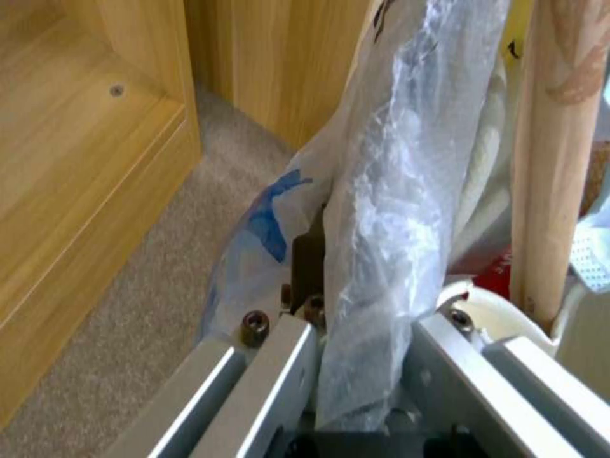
How far into the scene is the trash bin at (381, 210), counting from the camera?
~3.5 inches
The point at (64, 126) and the point at (518, 409): which one is nearer to the camera?
the point at (518, 409)
What's the z-distance of the point at (101, 117) from the camera?
~13.1 inches
From the camera, how far is the point at (291, 408)?
~3.3 inches
Estimate how far from the lens the point at (61, 47) is.
~14.1 inches
